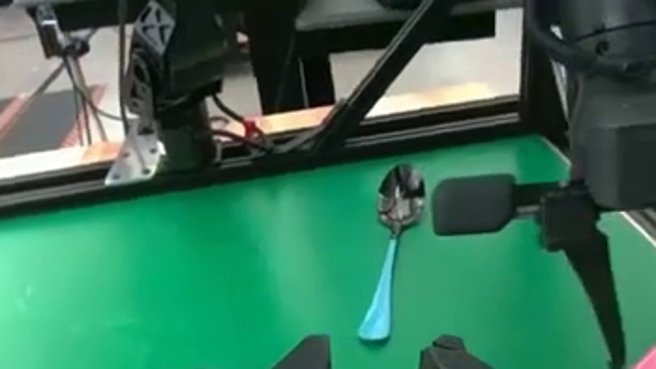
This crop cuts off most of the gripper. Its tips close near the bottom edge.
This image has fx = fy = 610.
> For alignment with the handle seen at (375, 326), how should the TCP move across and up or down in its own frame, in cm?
Right by 2.7 centimeters / down by 13.5 centimeters
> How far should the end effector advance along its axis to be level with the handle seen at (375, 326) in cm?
28.3 centimeters
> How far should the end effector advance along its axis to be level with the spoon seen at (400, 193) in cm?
41.5 centimeters
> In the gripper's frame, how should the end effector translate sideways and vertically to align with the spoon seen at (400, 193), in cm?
Right by 5.7 centimeters / down by 7.4 centimeters
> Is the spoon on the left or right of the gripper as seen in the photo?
Right
